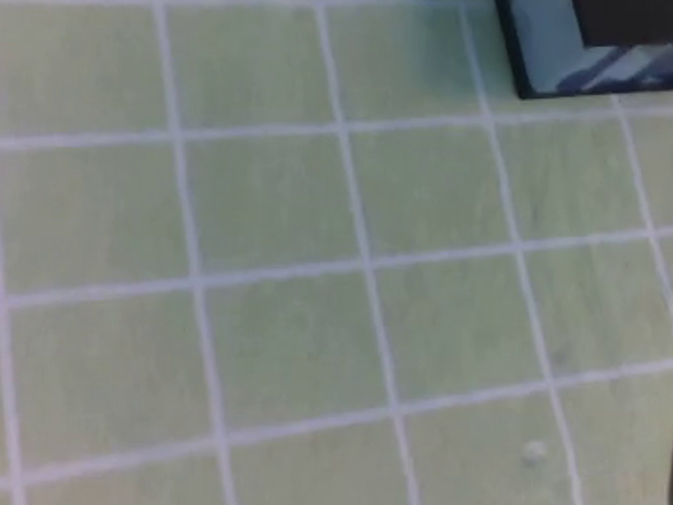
Judging by eye, the point at x=435, y=442 is 303 millimeters from the camera.
Taking depth into account, the point at x=269, y=135 and the point at x=40, y=84 are 63 millimeters apart.
The camera sees the point at x=269, y=135 at a depth of 316 millimeters.
In camera coordinates, the point at x=137, y=43 has a depth of 313 millimeters.
Of the two, the point at x=612, y=174 and the point at x=40, y=84, the farther is the point at x=612, y=174.
Relative to the point at x=148, y=386, the point at x=500, y=99 is further back by 67 millimeters.
The distance separating the point at x=148, y=386 and the point at x=137, y=43 is roughly 97 millimeters.
